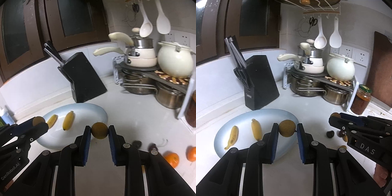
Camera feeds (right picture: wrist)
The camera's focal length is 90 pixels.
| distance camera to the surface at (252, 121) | 30.4 cm. |
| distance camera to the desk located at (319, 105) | 46.3 cm. |
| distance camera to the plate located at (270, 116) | 35.8 cm. |
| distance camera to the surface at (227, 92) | 34.7 cm. |
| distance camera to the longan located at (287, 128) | 10.8 cm. |
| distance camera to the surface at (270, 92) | 42.8 cm. |
